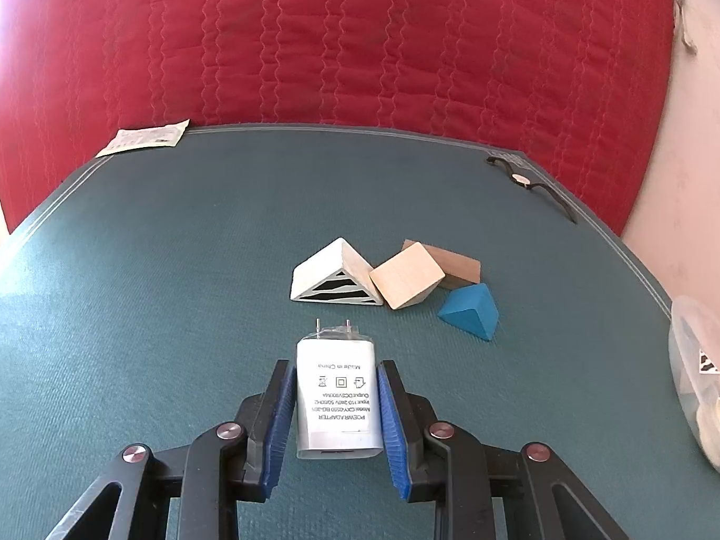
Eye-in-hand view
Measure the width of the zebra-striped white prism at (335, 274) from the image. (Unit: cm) My estimate is 4.9 centimeters.
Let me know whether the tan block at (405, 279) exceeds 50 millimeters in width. no
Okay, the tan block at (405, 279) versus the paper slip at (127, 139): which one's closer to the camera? I'd say the tan block.
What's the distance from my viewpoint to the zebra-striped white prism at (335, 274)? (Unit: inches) About 7.3 inches.
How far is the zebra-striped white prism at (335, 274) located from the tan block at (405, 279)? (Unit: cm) 4.5 centimeters
